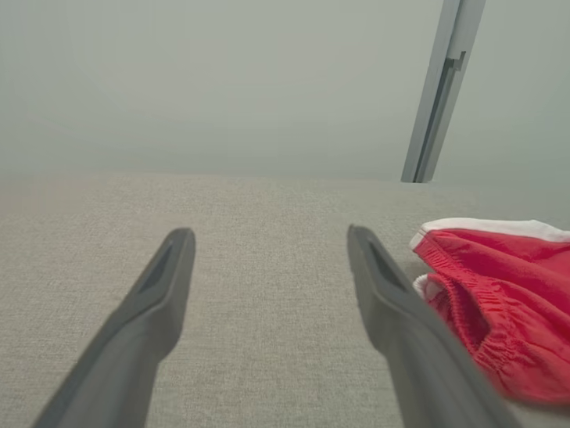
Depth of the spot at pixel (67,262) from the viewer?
approximately 12.0 in
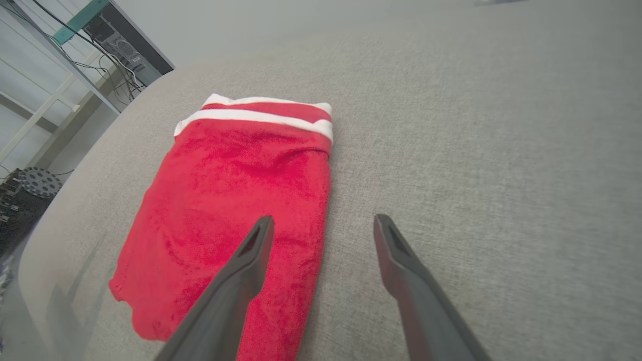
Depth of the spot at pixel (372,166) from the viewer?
approximately 6.5 in
